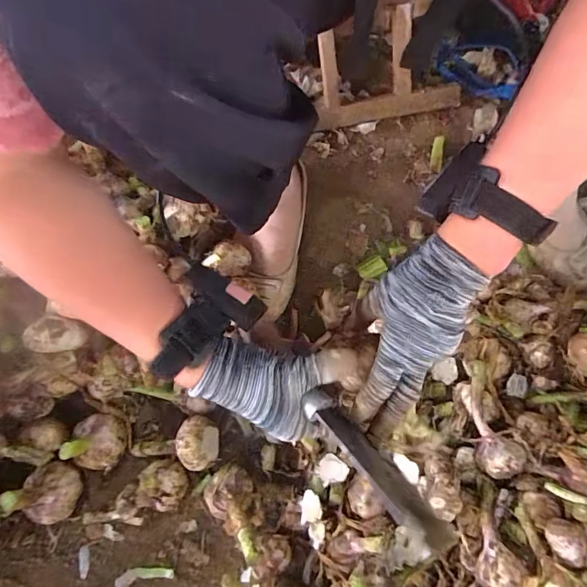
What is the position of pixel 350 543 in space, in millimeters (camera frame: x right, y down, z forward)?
(63, 270, 429)

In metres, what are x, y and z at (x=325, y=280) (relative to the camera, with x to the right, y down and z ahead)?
(0.045, -0.018, 0.551)

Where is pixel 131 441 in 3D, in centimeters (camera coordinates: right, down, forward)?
(-20.1, 18.5, 51.0)

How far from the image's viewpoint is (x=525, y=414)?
452 mm

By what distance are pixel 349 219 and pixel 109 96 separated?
425 millimetres

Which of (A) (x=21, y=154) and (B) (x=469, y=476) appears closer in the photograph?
(A) (x=21, y=154)

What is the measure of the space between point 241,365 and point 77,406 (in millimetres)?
420

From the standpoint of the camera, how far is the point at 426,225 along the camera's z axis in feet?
1.84

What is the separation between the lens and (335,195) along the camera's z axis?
59.4 centimetres

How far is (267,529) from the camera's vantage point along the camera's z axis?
0.47 m

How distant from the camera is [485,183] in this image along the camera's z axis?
27.6cm

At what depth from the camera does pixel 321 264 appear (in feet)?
1.84

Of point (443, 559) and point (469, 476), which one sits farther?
point (469, 476)

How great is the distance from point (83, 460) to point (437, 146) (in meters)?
0.63

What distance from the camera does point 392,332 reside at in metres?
0.31

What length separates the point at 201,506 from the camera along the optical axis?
0.49 meters

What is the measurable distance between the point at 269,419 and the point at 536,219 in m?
0.24

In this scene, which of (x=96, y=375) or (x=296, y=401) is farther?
(x=96, y=375)

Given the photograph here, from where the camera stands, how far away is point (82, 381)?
1.577 feet

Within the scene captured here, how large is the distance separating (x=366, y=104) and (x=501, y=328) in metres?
0.38

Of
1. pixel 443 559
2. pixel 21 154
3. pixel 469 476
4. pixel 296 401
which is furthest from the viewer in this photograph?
pixel 469 476

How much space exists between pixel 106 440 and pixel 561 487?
507mm

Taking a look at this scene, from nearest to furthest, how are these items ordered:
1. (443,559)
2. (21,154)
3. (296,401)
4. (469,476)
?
(21,154) < (296,401) < (443,559) < (469,476)
